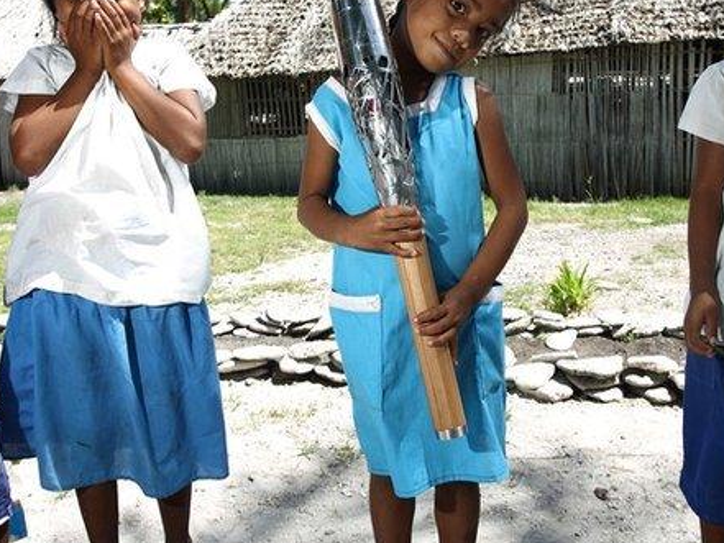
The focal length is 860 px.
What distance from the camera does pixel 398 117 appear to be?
1714 mm

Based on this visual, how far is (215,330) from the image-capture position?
4668 mm

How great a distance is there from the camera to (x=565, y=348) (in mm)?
3861

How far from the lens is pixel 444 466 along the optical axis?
1.83 metres

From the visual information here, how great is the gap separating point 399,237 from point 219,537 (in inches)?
55.3

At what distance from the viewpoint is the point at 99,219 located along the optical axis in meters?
1.98

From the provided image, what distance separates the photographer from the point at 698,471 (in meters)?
1.91

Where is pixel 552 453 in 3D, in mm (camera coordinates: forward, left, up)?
(3047, -687, -653)

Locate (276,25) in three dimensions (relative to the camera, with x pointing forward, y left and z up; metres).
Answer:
(12.86, 1.23, 3.65)

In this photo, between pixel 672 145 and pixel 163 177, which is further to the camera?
pixel 672 145

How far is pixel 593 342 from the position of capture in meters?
4.00

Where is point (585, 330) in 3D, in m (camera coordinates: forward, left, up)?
(4.05, -1.07, -0.28)

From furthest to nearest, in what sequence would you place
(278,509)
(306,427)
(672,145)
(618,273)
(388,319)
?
(672,145)
(618,273)
(306,427)
(278,509)
(388,319)

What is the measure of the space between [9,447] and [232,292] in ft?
12.5

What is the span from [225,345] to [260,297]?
1.26 meters

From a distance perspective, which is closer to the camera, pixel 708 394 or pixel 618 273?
pixel 708 394

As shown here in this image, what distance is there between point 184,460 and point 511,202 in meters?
1.00

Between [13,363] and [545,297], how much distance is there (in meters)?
3.43

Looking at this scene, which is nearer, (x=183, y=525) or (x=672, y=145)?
(x=183, y=525)

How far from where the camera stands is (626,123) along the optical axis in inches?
405

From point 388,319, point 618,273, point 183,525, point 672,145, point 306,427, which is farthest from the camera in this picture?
point 672,145

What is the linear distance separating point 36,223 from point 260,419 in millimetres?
1782

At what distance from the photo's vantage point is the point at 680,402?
3462mm
